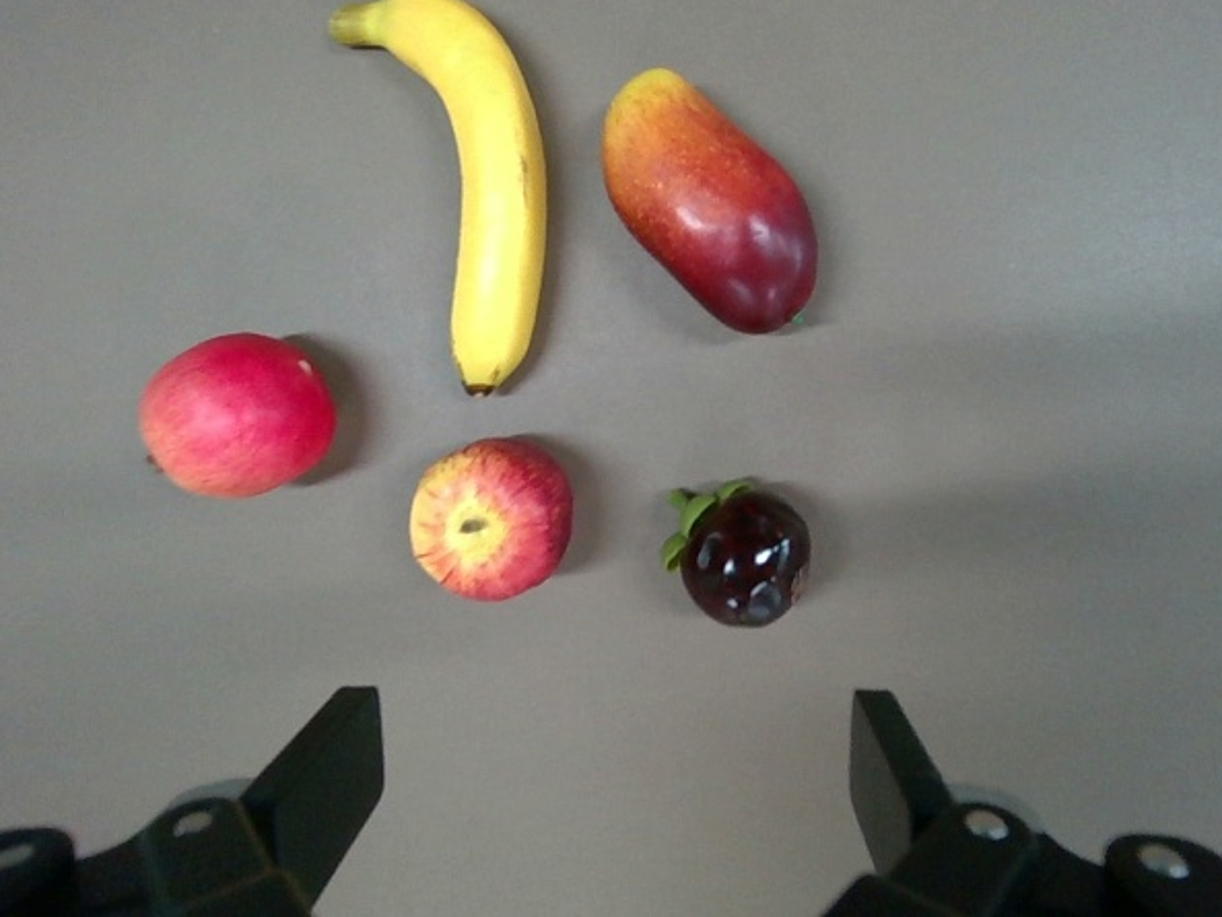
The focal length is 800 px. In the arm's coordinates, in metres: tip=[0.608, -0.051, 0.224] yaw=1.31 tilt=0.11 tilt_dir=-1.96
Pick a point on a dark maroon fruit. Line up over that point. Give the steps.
Dark maroon fruit: pixel (738, 551)
Going straight down, the gripper lands at: (689, 541)
Offset right in the picture ≈ 0.021 m
Offset up in the picture ≈ -0.002 m
Picture right, in the arm's axes = (cos(yaw), sin(yaw)) = (cos(1.31), sin(1.31)) = (0.258, 0.966)
Picture up, in the arm's axes = (-sin(yaw), cos(yaw)) = (-0.966, 0.258)
Move = offset right × picture right + offset up × picture up = 0.021 × (0.258, 0.966) + (-0.002) × (-0.966, 0.258) = (0.007, 0.020) m
Target = tip + move = (0.608, -0.051) + (0.007, 0.020) = (0.615, -0.031) m
Distance to move = √(0.007² + 0.020²) = 0.021 m
Lined up already (within 0.02 m)? 0.021 ≥ 0.02, so no
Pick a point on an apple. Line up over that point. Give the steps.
Apple: pixel (491, 503)
Going straight down, the gripper lands at: (689, 541)
Offset right in the picture ≈ -0.082 m
Offset up in the picture ≈ 0.021 m
Picture right, in the arm's axes = (cos(yaw), sin(yaw)) = (cos(1.31), sin(1.31)) = (0.258, 0.966)
Picture up, in the arm's axes = (-sin(yaw), cos(yaw)) = (-0.966, 0.258)
Move = offset right × picture right + offset up × picture up = -0.082 × (0.258, 0.966) + 0.021 × (-0.966, 0.258) = (-0.041, -0.074) m
Target = tip + move = (0.608, -0.051) + (-0.041, -0.074) = (0.567, -0.125) m
Distance to move = √((-0.041)² + (-0.074)²) = 0.085 m
Lined up already (within 0.02 m)? 0.085 ≥ 0.02, so no
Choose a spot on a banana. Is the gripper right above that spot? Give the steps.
Banana: pixel (423, 25)
Going straight down, the gripper lands at: (689, 541)
Offset right in the picture ≈ -0.115 m
Offset up in the picture ≈ 0.229 m
Picture right, in the arm's axes = (cos(yaw), sin(yaw)) = (cos(1.31), sin(1.31)) = (0.258, 0.966)
Picture up, in the arm's axes = (-sin(yaw), cos(yaw)) = (-0.966, 0.258)
Move = offset right × picture right + offset up × picture up = -0.115 × (0.258, 0.966) + 0.229 × (-0.966, 0.258) = (-0.251, -0.052) m
Target = tip + move = (0.608, -0.051) + (-0.251, -0.052) = (0.357, -0.103) m
Distance to move = √((-0.251)² + (-0.052)²) = 0.256 m
Lined up (within 0.02 m)? 0.256 ≥ 0.02, so no
